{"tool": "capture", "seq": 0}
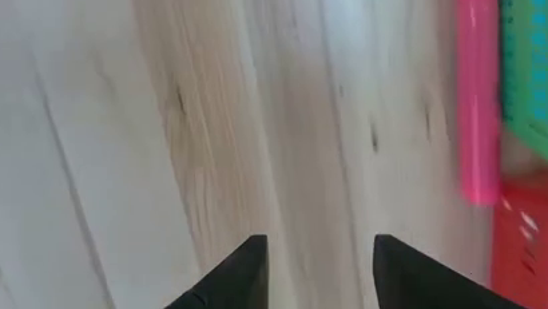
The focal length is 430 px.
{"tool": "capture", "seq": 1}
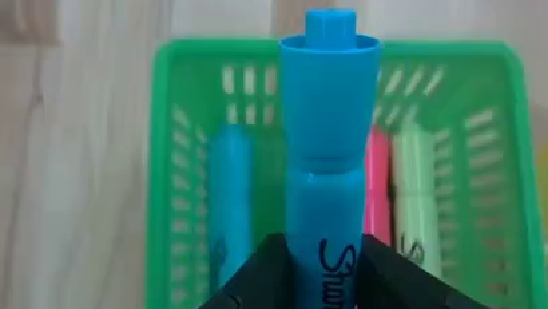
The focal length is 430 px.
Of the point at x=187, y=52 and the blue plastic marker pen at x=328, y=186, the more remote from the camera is the point at x=187, y=52.
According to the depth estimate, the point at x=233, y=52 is 5.3 inches from the camera.
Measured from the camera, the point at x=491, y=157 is 5.6 inches away.
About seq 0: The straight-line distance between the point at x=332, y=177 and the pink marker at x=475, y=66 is 3.1 inches.
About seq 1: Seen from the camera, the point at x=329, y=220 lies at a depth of 3.3 inches.
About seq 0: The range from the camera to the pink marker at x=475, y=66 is 7.4 inches.
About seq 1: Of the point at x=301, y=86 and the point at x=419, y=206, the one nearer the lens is the point at x=301, y=86.
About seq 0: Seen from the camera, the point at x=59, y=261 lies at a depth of 7.8 inches.
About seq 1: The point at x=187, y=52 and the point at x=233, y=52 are 0.5 inches apart.
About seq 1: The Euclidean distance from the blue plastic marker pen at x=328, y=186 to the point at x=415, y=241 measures 3.7 inches.
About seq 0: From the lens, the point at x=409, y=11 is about 7.6 inches away.
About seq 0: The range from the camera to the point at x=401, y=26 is 7.6 inches.
